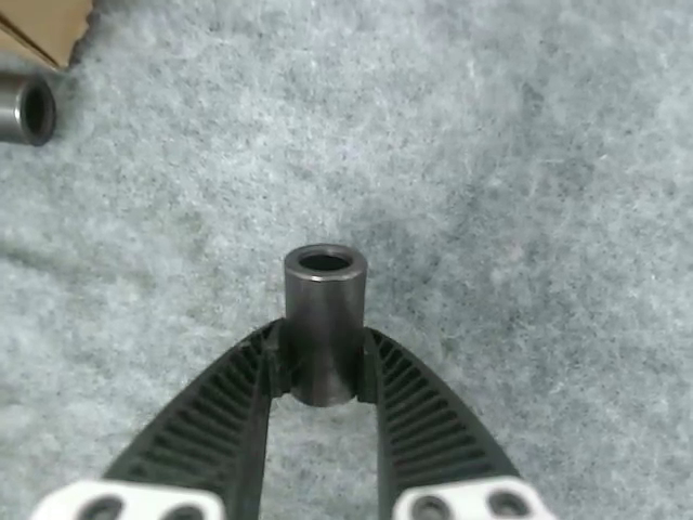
### I'd like to know the width of the dark sleeve located at 324,298. Measure in inches. Format: JSON
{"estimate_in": 0.7}

### Can you measure the box located at 43,21 to the dark sleeve located at 324,298 in inches? Format: JSON
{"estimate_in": 3.8}

### Compute the real length of the dark sleeve located at 324,298. Measure in inches. Format: JSON
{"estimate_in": 1.6}

